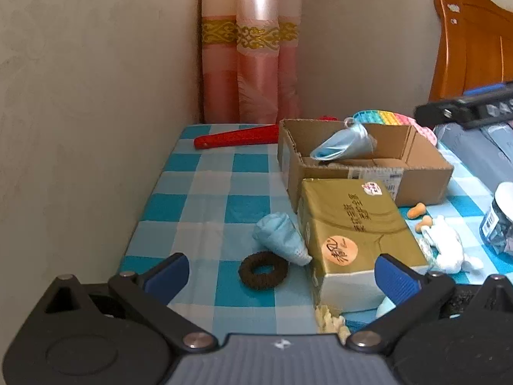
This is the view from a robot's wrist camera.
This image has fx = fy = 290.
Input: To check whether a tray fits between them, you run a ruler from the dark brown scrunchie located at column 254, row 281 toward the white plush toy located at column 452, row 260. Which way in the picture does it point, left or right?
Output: right
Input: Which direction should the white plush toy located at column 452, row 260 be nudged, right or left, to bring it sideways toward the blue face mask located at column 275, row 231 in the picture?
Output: left
